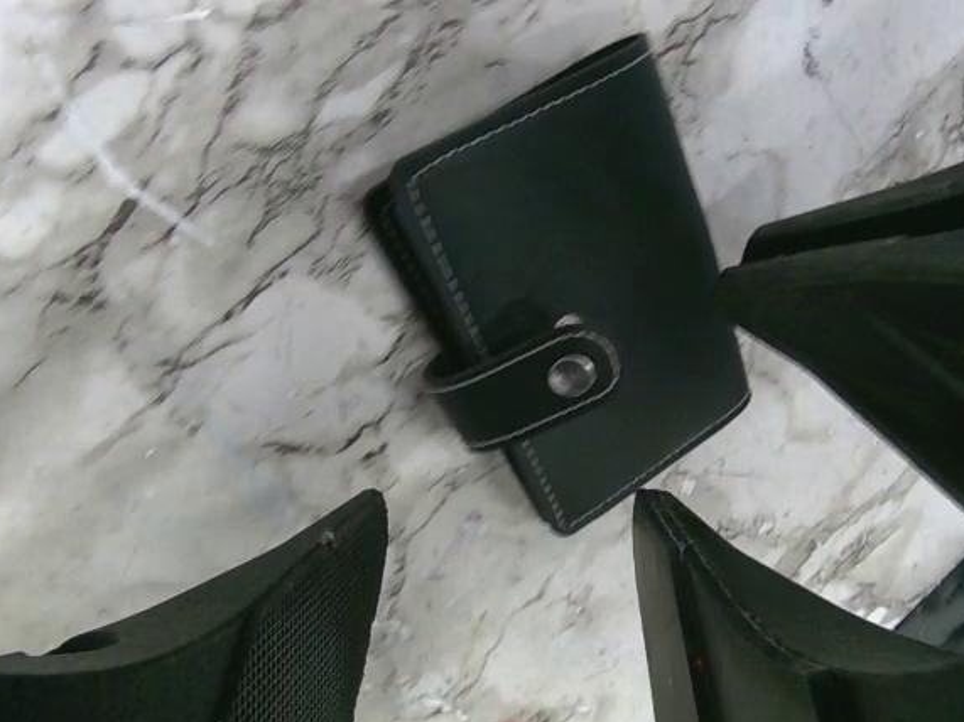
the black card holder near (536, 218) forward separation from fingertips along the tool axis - 0.06 m
